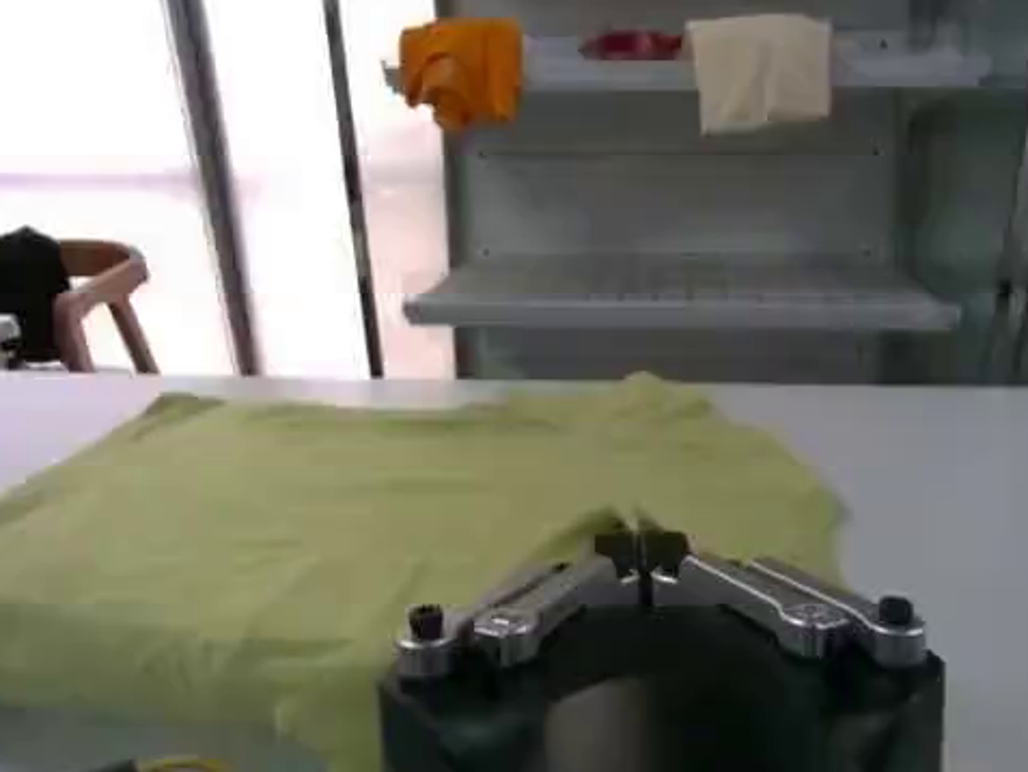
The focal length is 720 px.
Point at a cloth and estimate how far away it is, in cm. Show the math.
Location: (763, 54)
Opposite edges: (697, 78), (828, 65)
Apparent span = √((828 - 697)² + (78 - 65)²) = 132 px
Physical span ≈ 19.0 cm
Depth = focal length × physical span / apparent span = 720 × 19.0 / 132 = 103.6 cm
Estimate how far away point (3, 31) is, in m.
1.743
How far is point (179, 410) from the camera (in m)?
0.582
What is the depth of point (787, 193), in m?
1.441
